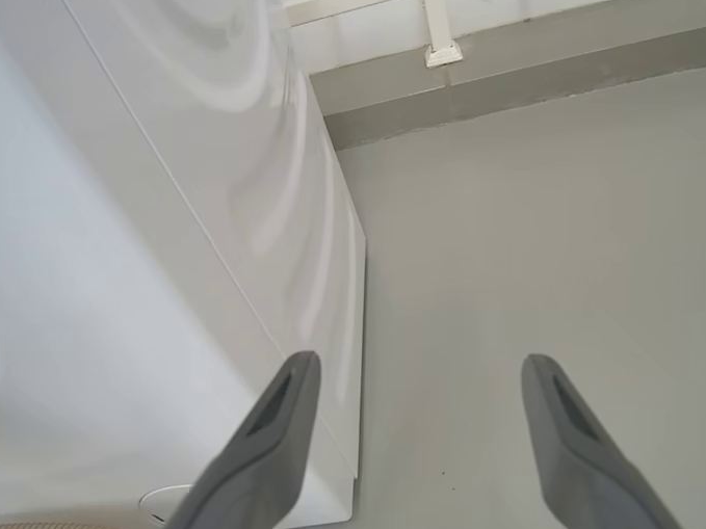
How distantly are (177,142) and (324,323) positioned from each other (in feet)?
0.752

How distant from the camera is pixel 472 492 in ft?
1.433

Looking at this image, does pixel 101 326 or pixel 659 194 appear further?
pixel 659 194

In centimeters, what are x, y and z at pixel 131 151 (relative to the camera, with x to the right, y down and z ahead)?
(-9.9, -5.1, 24.3)

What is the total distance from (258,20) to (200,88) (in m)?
0.170

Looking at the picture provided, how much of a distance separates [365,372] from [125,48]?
0.412 metres

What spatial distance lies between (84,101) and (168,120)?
0.060m

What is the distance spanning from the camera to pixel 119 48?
0.813 ft

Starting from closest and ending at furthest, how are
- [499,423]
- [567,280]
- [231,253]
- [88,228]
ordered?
[88,228]
[231,253]
[499,423]
[567,280]

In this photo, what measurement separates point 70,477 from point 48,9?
321mm

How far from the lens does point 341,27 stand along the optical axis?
1045 millimetres

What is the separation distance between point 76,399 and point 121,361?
53mm

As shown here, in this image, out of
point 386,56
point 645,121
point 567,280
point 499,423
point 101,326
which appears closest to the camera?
point 101,326

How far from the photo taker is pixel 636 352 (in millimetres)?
483

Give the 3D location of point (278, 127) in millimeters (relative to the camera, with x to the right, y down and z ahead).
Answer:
(-63, -118, 455)

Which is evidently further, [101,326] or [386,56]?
[386,56]

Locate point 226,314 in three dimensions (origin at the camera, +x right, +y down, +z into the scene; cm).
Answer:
(-7.1, 2.8, 29.8)

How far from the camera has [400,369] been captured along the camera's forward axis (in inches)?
22.20

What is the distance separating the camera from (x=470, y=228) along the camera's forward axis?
2.342ft

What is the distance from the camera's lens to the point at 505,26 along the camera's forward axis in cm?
106.7

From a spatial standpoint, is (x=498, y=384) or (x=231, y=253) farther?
(x=498, y=384)

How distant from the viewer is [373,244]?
75.2cm

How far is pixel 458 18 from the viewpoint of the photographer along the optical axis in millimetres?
1065
